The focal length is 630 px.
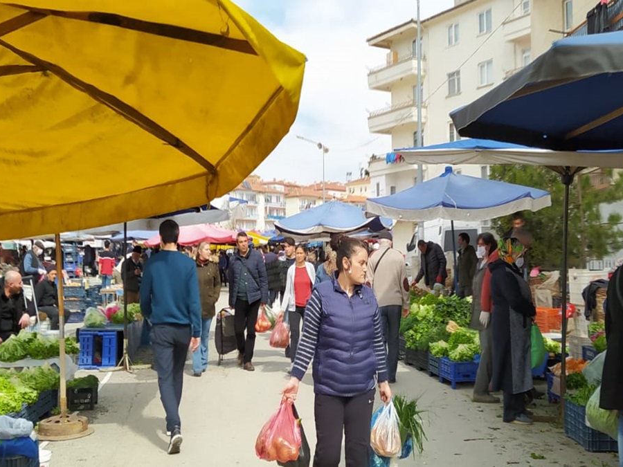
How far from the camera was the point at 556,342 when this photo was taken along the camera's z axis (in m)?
9.09

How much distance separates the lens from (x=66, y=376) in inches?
301

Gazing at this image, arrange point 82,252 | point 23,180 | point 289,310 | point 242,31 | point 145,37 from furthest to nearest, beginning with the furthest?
point 82,252 > point 289,310 > point 23,180 > point 145,37 > point 242,31

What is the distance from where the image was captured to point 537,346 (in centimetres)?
736

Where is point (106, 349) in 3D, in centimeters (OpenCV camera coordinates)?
(-341, 193, 1030)

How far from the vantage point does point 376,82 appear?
4763 cm

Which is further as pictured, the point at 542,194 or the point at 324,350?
the point at 542,194

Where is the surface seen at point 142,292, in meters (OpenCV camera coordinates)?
(-1.77, 0.61, 6.47)

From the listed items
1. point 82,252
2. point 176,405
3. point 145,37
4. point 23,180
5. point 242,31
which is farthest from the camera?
point 82,252

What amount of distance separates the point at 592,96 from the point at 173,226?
4.11 metres

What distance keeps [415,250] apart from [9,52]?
105ft

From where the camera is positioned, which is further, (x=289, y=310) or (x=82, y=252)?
(x=82, y=252)

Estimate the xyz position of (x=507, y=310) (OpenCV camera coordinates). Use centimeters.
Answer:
(219, 87, 712)

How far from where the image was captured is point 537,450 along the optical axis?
616 centimetres

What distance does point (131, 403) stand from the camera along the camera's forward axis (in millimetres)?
8062

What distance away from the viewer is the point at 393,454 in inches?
179

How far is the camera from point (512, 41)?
3777 centimetres

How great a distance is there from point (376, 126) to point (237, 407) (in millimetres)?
42010

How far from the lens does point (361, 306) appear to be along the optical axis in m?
4.59

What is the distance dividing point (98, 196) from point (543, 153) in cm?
395

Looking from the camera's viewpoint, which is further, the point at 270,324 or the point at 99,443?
the point at 270,324

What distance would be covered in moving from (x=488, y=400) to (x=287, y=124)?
640 centimetres

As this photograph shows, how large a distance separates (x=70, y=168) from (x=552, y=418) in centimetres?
583
